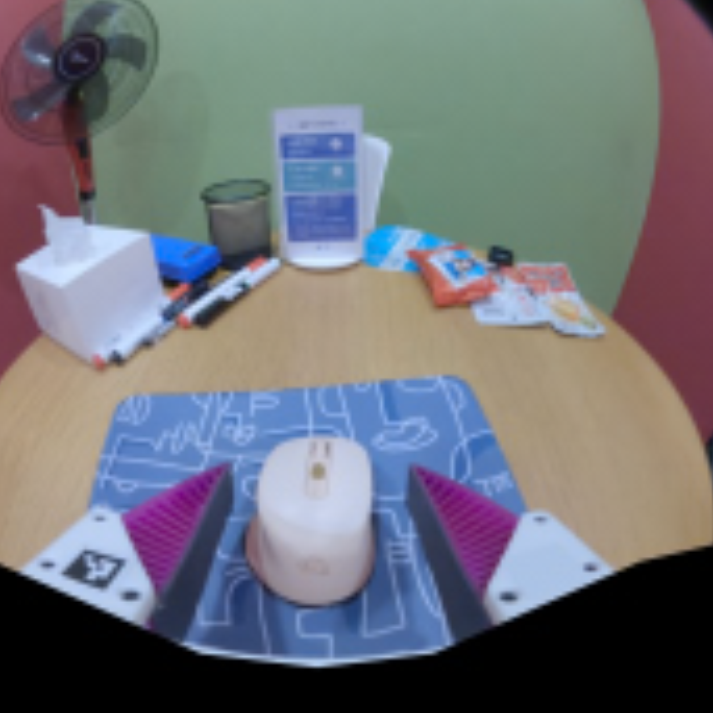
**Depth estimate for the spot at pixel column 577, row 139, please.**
0.944 metres.

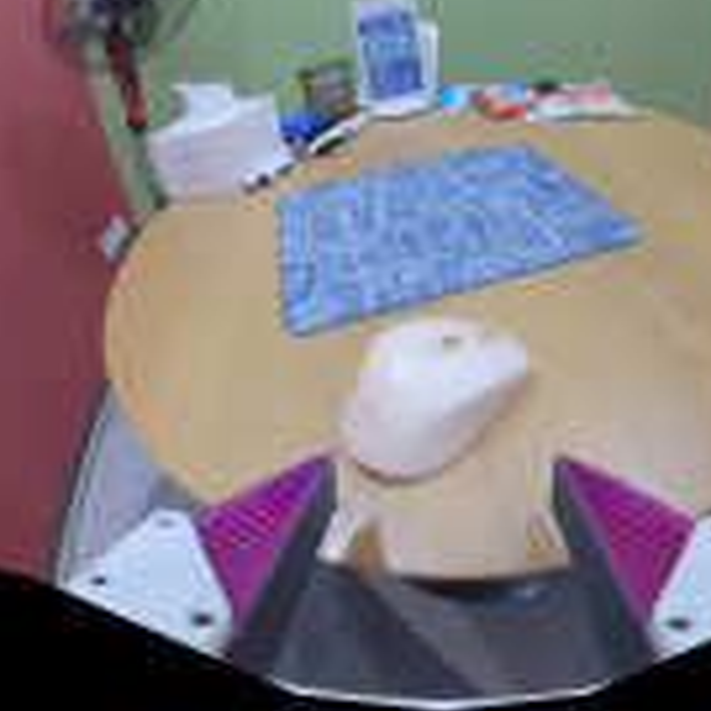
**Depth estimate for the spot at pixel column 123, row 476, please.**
1.175 metres.

